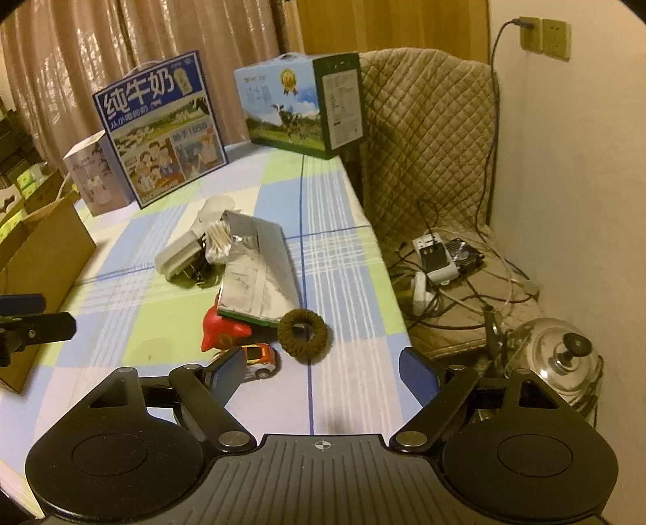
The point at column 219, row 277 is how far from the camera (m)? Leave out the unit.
0.364
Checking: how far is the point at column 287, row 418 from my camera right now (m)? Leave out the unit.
0.228
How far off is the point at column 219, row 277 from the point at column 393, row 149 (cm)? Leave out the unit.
54.9
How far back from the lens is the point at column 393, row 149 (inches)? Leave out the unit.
27.1
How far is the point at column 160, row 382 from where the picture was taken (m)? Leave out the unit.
0.082
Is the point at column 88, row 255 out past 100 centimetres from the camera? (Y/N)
N
